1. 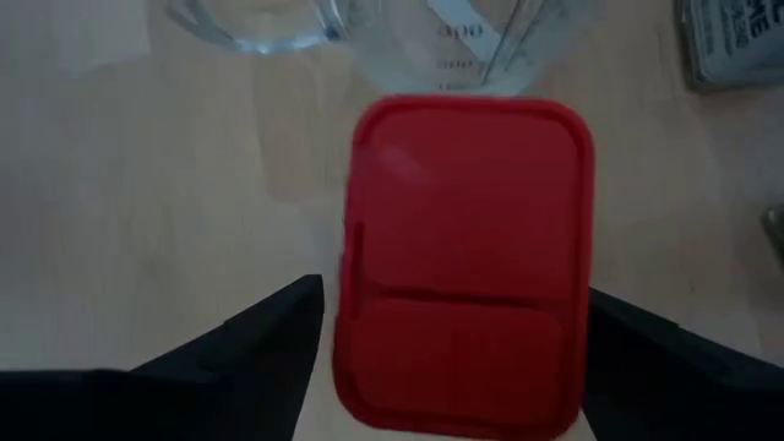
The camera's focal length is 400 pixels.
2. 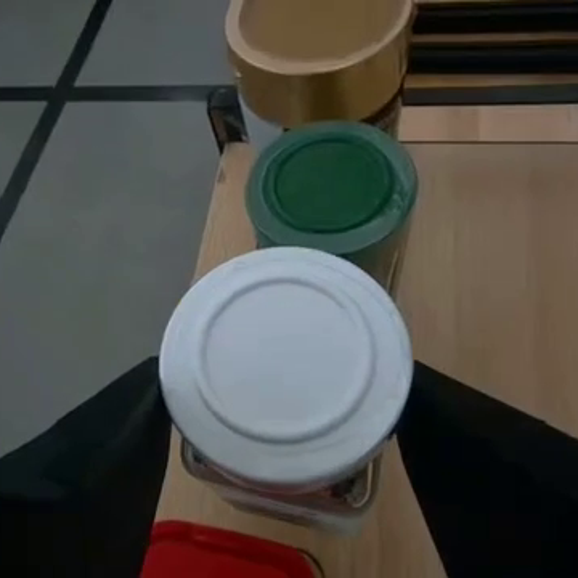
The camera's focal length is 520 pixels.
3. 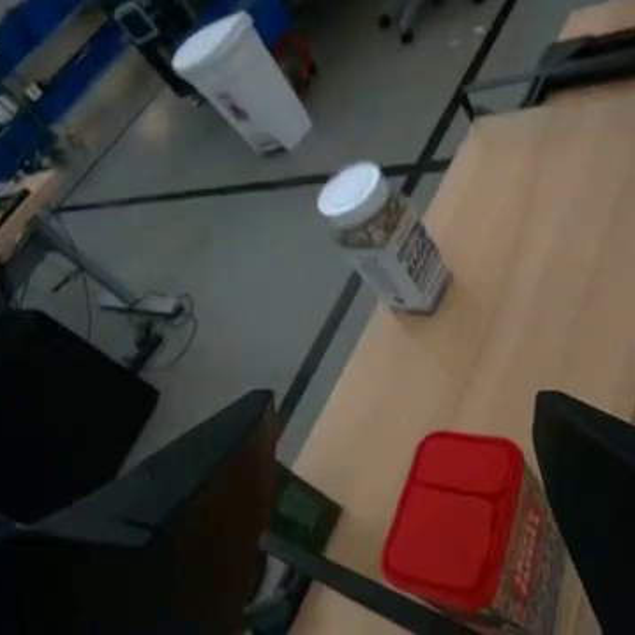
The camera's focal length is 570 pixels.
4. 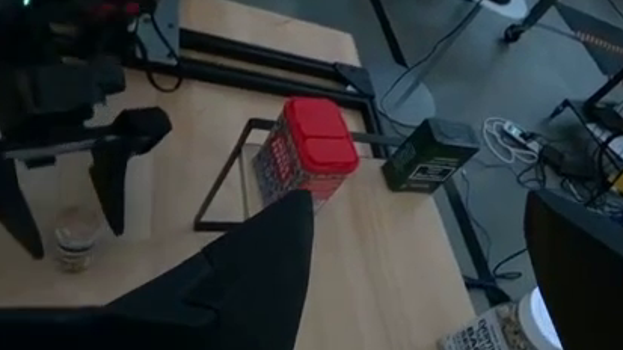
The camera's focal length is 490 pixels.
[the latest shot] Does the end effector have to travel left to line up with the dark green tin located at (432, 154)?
Nope.
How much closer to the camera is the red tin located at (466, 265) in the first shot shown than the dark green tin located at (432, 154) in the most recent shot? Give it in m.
0.370 metres.
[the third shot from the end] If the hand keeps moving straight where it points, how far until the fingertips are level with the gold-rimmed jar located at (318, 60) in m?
0.077 metres.
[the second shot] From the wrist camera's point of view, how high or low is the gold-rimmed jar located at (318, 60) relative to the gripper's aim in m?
0.069 metres up.
